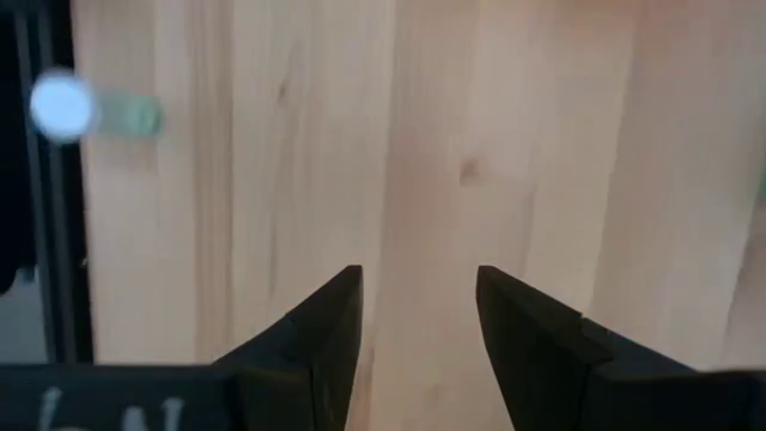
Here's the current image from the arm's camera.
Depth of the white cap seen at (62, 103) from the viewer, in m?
~0.166 meters

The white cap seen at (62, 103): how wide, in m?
~0.027 meters

